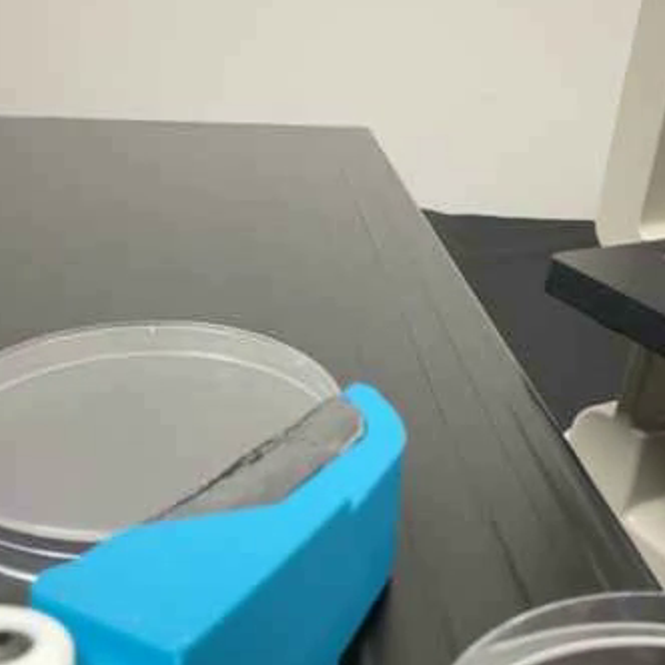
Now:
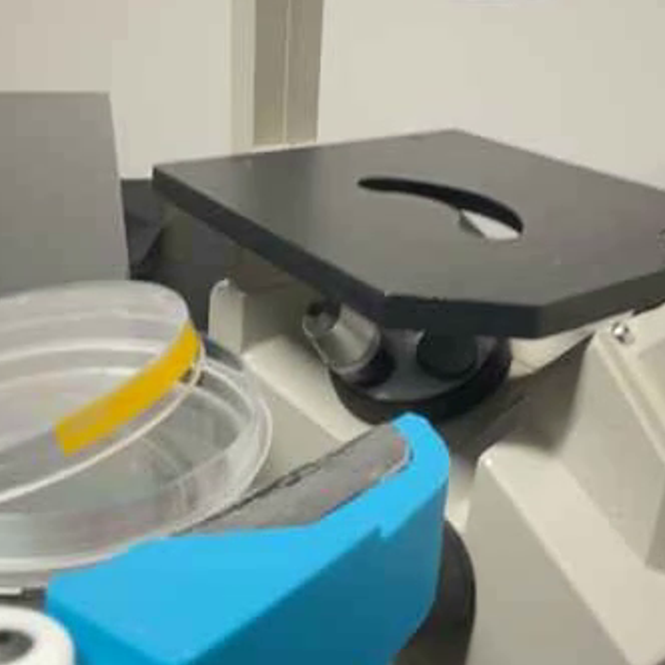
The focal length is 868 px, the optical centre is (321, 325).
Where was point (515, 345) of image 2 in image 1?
out of view
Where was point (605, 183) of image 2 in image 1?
out of view
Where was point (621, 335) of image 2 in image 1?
out of view
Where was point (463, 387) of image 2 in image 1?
out of view
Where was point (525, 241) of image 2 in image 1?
out of view
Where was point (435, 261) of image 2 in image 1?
out of view
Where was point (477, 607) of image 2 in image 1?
out of view
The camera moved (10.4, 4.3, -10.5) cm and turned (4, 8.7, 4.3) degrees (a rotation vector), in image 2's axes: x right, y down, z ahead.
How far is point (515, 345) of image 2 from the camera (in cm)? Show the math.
Match in image 1: out of view, so can't triangulate
Estimated depth ≈ 36.0 cm
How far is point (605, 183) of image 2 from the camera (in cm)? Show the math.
Match in image 1: out of view, so can't triangulate
Estimated depth ≈ 36.8 cm
